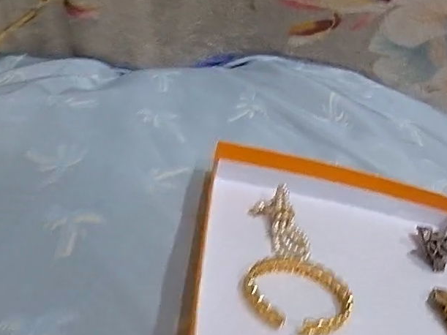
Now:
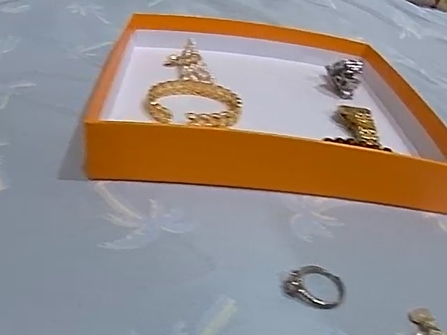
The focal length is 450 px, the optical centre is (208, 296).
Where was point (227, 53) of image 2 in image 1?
[316, 200]
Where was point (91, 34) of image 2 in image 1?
[167, 154]
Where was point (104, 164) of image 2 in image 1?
out of view
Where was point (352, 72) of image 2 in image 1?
out of view
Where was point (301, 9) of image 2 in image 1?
[387, 144]
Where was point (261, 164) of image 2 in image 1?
out of view
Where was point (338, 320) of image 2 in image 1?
out of view
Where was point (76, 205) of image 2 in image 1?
out of view
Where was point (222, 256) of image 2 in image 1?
out of view
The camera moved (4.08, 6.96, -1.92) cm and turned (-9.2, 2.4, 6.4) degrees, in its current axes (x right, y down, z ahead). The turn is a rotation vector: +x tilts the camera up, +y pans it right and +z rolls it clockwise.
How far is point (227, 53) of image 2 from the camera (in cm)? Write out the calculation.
Match in image 1: (316, 200)
Lens distortion: too large to triangulate
Depth by eye ≈ 33.8 cm
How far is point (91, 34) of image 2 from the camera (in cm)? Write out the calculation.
Match in image 1: (167, 154)
Lens distortion: too large to triangulate
Depth by eye ≈ 33.4 cm
